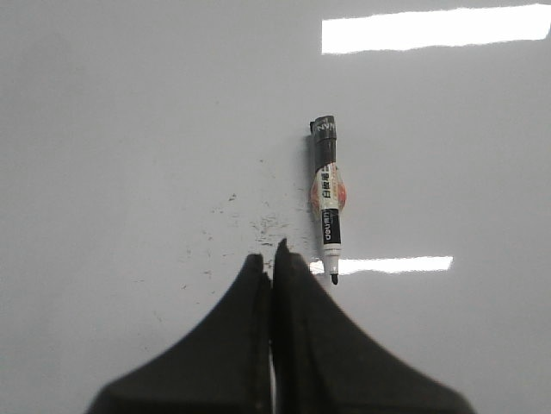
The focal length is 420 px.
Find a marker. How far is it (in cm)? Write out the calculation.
Position in the image: (326, 201)
Opposite edges: (327, 116), (327, 273)
Size in pixels = 273 - 116 = 157 px
Physical size: about 12.6 cm
Depth = focal length * physical size / size in pixels = 420 * 12.6 / 157 = 33.7 cm
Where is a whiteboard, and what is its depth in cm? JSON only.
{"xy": [130, 129], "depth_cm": 38.0}
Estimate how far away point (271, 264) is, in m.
0.35
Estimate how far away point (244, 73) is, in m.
0.39
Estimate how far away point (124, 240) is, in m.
0.36
